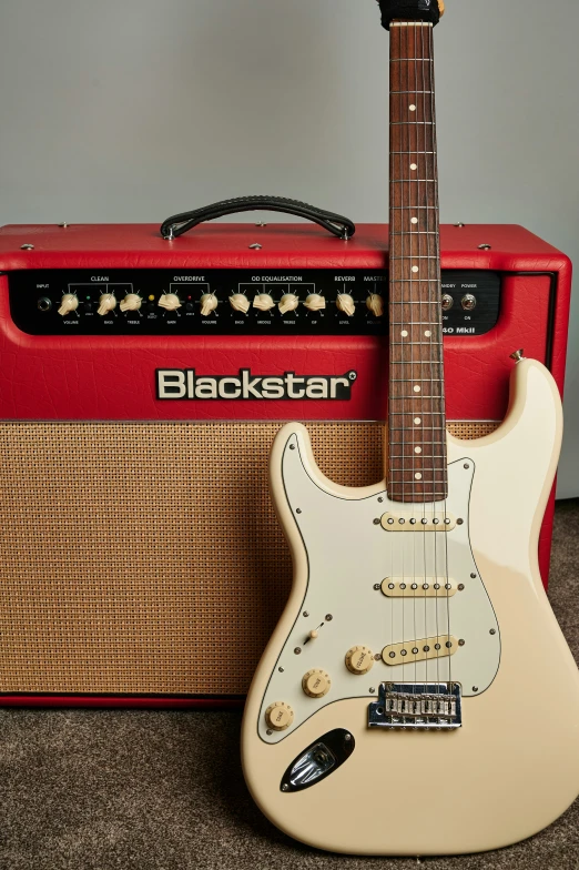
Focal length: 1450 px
distance camera the guitar string located at (444, 388)
Reply in plain English. 1.42 m or so.
distance from camera to the chrome bridge located at (417, 706)? Reply in plain English. Somewhere near 1.37 m.
how far is the guitar string located at (444, 388) from the chrome bridge located at (417, 706) in real life
Reply in plain English. It's about 0.31 m.
Estimate the camera's range to the blackstar logo located at (250, 386). Reply in plain English. 1.47 m.
Need depth of the guitar neck located at (415, 277) from the camera. Reply in plain English. Depth: 1.42 m.
If I'm looking through this camera, how far away is the amplifier control panel located at (234, 302)? Reply in plain English. Its depth is about 1.45 m.
what is distance of the white pickguard located at (371, 610) to the camera
Reply in plain English. Maybe 1.38 m.
